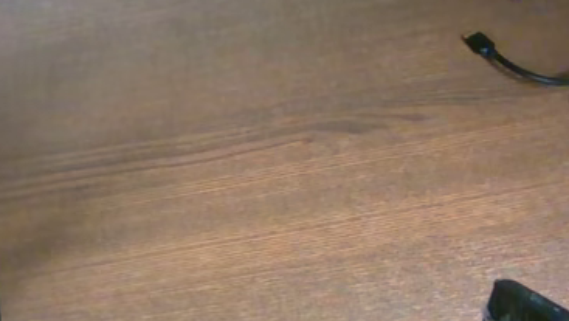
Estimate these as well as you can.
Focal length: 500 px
pixel (355, 251) z distance from camera = 38.7 centimeters.
pixel (160, 284) z distance from camera = 38.1 centimeters.
pixel (222, 186) z distance from camera = 41.3 centimeters.
